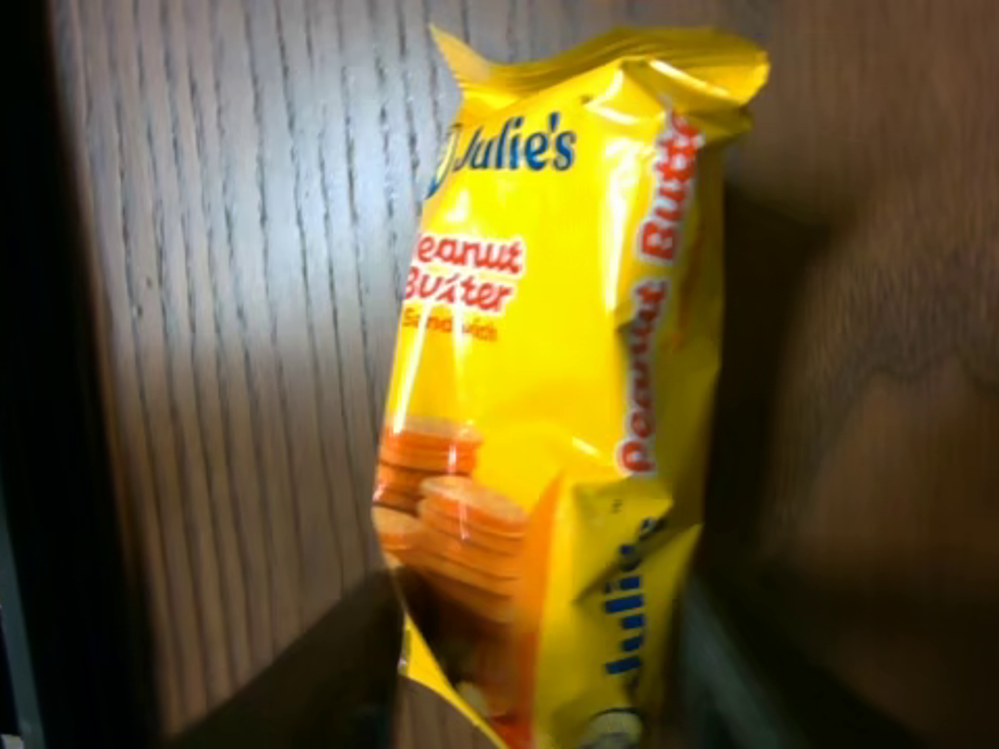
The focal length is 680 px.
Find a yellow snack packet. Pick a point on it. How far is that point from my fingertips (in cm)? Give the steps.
Where the fingertips would meet: pixel (531, 619), depth: about 9.5 cm
Yellow snack packet: pixel (546, 433), depth: about 8.1 cm
Ahead = object depth - fingertip depth = 8.1 - 9.5 = -1.4 cm
Right of the fingertips: about 0.2 cm
Down from the fingertips: about -2.7 cm
Total distance = sqrt(ahead^2 + right^2 + down^2) = sqrt((-1.4)^2 + 0.2^2 + (-2.7)^2) = 3.0 cm
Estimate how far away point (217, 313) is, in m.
0.136
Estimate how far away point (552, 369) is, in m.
0.080
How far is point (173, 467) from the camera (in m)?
0.142
